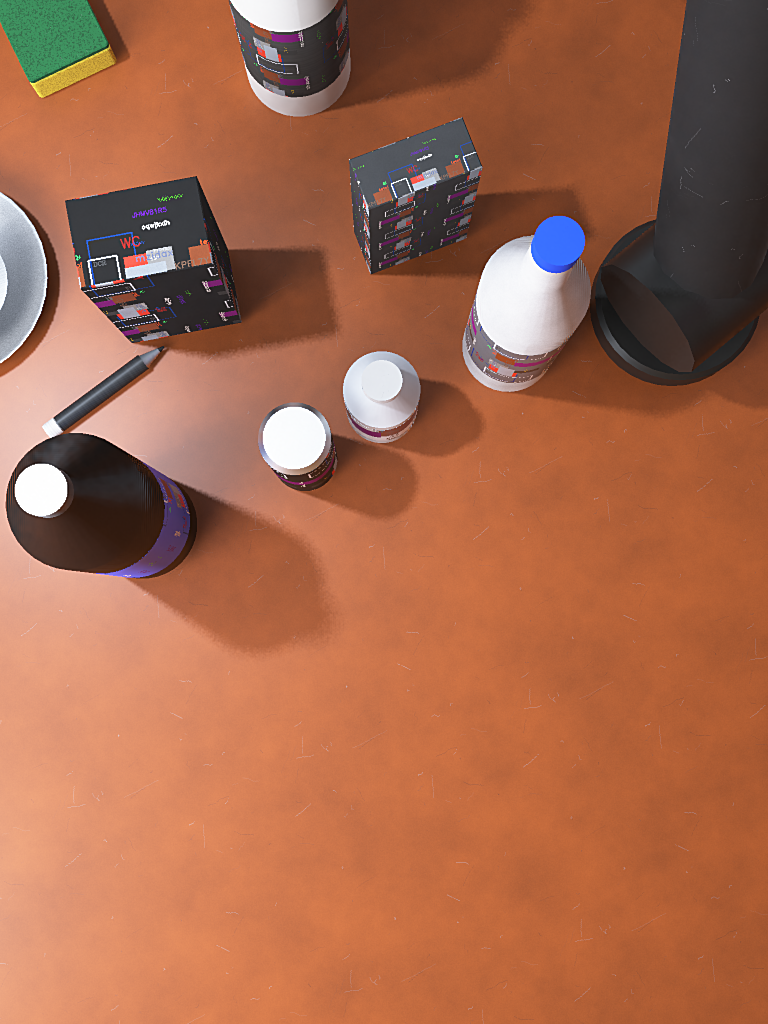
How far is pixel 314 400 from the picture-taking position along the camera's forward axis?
103.4 centimetres

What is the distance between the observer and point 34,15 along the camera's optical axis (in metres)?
1.021

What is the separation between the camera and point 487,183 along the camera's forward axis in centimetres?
104.8

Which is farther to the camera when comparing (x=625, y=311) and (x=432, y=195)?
(x=625, y=311)

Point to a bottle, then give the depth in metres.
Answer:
(527, 306), 0.815 metres

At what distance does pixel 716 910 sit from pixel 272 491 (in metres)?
0.494

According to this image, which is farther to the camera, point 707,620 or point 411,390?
point 707,620

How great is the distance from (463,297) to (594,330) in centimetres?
11.2

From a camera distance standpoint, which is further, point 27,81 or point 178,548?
point 27,81

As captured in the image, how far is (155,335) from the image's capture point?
3.365 ft

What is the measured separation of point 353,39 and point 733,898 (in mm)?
777

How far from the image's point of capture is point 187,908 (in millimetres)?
1002

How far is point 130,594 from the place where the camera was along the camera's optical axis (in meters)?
1.021

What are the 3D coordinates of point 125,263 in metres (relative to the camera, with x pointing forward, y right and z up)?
(0.860, -0.178, 0.171)

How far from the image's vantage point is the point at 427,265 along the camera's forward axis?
1.043 metres

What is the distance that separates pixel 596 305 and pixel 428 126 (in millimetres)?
212

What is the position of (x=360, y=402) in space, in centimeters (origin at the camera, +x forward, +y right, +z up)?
(93.1, -1.8, 8.2)

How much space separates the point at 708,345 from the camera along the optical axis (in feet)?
2.966
